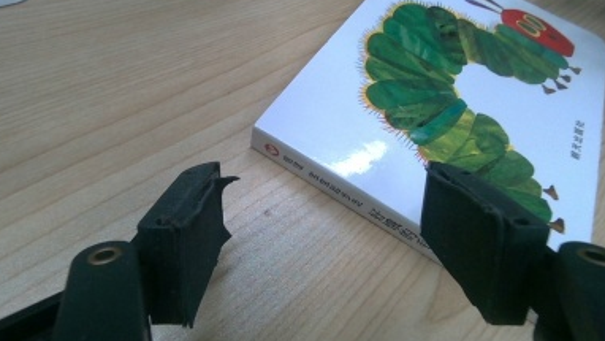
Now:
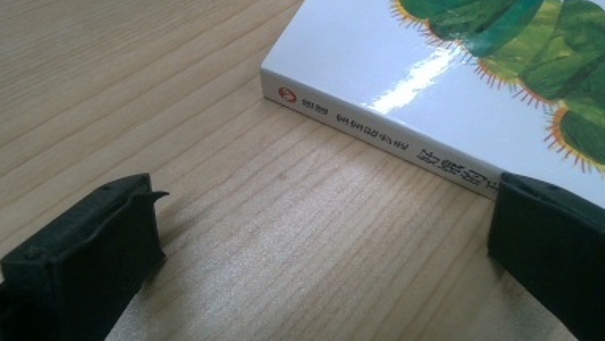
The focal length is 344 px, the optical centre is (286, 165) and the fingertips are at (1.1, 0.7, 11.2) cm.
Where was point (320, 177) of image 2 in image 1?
[296, 218]
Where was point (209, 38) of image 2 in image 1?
[214, 85]
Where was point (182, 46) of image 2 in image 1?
[191, 89]
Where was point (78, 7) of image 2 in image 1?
[98, 39]
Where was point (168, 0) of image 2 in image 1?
[180, 45]
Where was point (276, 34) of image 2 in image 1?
[270, 93]
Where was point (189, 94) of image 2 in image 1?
[194, 133]
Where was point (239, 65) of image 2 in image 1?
[238, 113]
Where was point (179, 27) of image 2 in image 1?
[188, 72]
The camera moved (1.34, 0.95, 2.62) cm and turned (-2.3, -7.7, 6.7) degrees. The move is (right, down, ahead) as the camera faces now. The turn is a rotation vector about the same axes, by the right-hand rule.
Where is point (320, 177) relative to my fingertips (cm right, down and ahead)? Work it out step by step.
Match in image 1: (296, 218)
Lens distortion: small
With the camera's turn undone = (296, 218) rotated by (2.3, 7.7, -6.7) degrees = (348, 200)
Shift in x = 348 − 320 = 28 px
Pixels from centre = 348 − 286 = 62 px
Depth = (focal length × move right − pixels from centre × move ahead) / shift = (344 × 1.34 − 62 × 2.62) / 28 = (460.96 − 162.44) / 28 = 298.52 / 28 = 10.7 cm
Right of the camera = (x − centre x) × depth / focal length = (320 − 286) × 10.7 / 344 = 1.1 cm
Down from the camera = (y − centre y) × depth / focal length = (177 − 165) × 10.7 / 344 = 0.4 cm
From the fingertips = (right, down, depth) − fingertips = (1.1, 0.4, 10.7) − (1.1, 0.7, 11.2) = (0.0, -0.3, -0.5) cm
If I closed now, would that point be between the fingertips? yes
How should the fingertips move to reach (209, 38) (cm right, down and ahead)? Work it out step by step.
Match in image 1: (214, 85)
Lens distortion: small
With the camera's turn undone = (214, 85) rotated by (2.3, 7.7, -6.7) degrees = (251, 78)
Shift in x = 251 − 209 = 42 px
Pixels from centre = 251 − 286 = -35 px
Depth = (focal length × move right − pixels from centre × move ahead) / shift = (344 × 1.34 − (-35) × 2.62) / 42 = (460.96 − (-91.7)) / 42 = 552.66 / 42 = 13.2 cm
Right of the camera = (x − centre x) × depth / focal length = (209 − 286) × 13.2 / 344 = -3.0 cm
Down from the camera = (y − centre y) × depth / focal length = (38 − 165) × 13.2 / 344 = -4.9 cm
From the fingertips = (right, down, depth) − fingertips = (-3.0, -4.9, 13.2) − (1.1, 0.7, 11.2) = (-4.1, -5.6, 2.0) cm
If I closed now, would that point be between the fingertips? no
